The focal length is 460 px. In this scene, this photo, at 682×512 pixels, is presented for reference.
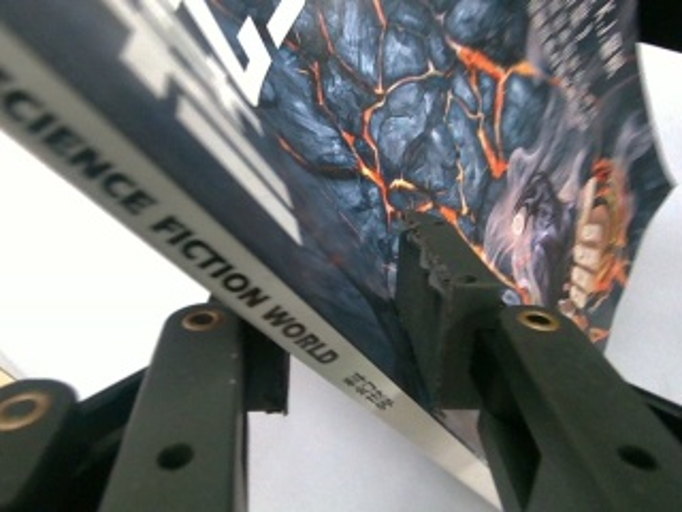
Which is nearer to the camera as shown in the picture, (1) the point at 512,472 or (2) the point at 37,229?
(1) the point at 512,472

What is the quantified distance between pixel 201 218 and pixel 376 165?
0.069 m

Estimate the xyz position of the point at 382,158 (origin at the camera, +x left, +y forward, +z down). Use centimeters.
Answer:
(-1.1, 12.4, -2.6)

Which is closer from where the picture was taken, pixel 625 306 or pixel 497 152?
pixel 497 152

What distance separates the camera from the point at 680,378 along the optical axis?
0.248m

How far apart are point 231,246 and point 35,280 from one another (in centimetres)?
25.9

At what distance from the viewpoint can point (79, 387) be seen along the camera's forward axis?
22.9cm

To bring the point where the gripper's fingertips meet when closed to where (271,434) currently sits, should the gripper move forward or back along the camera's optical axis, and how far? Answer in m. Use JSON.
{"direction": "forward", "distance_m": 0.109}

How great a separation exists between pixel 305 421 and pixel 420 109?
15.9 centimetres

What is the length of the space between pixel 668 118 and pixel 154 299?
0.399m

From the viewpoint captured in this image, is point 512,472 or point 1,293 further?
point 1,293

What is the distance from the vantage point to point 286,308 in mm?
75

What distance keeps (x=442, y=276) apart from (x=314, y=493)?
16.6 centimetres

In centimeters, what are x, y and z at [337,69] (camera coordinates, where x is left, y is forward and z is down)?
(0.1, 11.3, -4.5)

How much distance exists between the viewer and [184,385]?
0.195ft

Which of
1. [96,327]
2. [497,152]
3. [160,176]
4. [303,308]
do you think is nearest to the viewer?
[160,176]

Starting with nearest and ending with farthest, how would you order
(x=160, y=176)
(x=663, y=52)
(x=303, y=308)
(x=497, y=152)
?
(x=160, y=176)
(x=303, y=308)
(x=497, y=152)
(x=663, y=52)

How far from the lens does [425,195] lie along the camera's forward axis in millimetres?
136

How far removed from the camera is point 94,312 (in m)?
0.254

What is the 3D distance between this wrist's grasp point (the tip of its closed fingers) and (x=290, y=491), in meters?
0.144

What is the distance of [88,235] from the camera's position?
28.4 centimetres

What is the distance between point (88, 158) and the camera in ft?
0.149

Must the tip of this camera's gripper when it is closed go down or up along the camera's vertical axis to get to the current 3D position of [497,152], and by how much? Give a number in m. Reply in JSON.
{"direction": "up", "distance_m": 0.037}

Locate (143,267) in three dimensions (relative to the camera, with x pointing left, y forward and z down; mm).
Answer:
(119, 273, 7)

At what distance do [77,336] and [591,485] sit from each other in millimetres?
261

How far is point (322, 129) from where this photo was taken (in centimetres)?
11.1

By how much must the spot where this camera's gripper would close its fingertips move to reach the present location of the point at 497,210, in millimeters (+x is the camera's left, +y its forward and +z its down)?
(-50, 50, -18)
